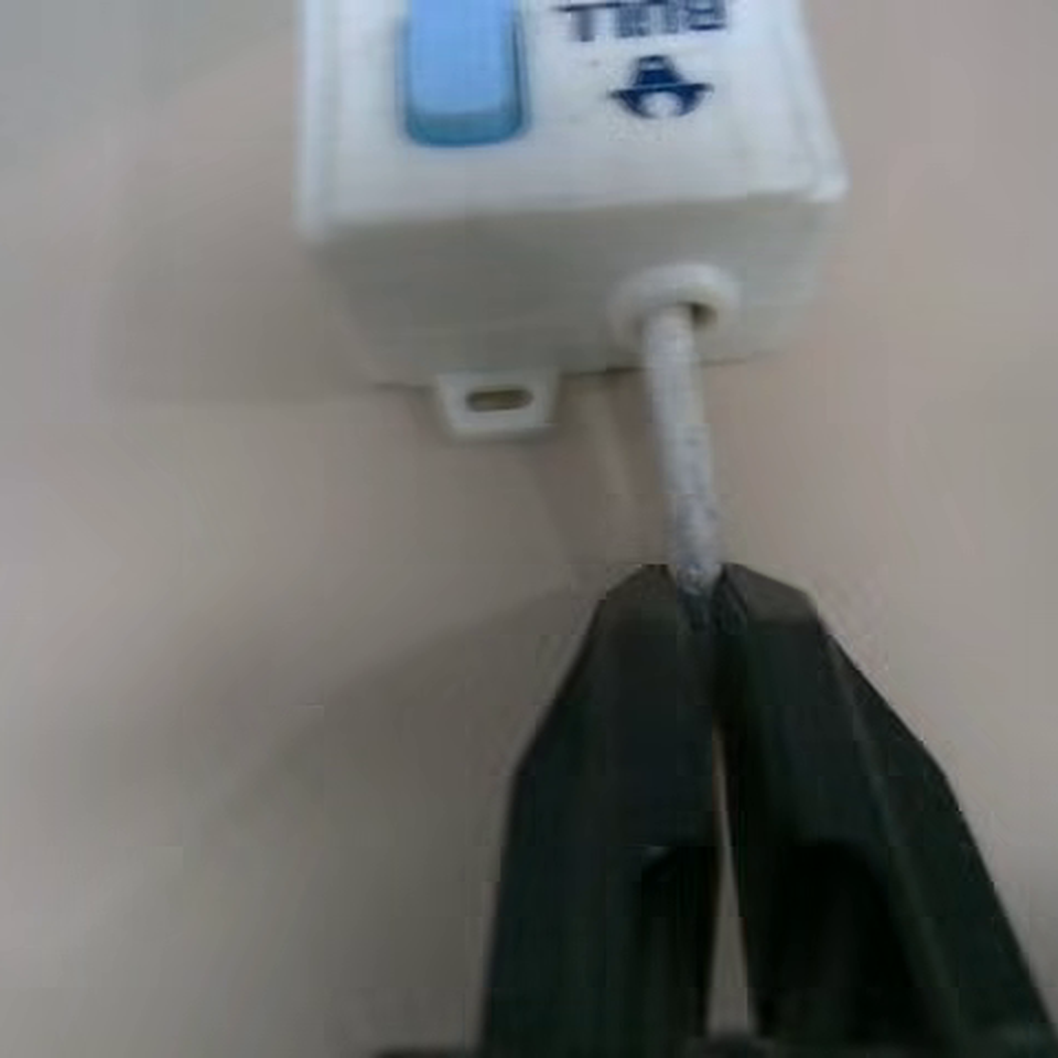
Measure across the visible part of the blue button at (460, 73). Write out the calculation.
Real size ≈ 1.3 cm
Endpoints: (397, 73), (519, 73)
Size in pixels = 519 - 397 = 122 px
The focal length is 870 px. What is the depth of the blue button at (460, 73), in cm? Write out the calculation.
Distance from the camera = focal length · real size / size in pixels = 870 · 1.3 / 122 = 9.3 cm
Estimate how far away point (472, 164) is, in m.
0.09
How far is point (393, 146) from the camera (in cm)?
9.3
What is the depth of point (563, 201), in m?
0.09
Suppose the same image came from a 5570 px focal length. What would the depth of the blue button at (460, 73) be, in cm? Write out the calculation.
Distance from the camera = focal length · real size / size in pixels = 5570 · 1.3 / 122 = 59.4 cm
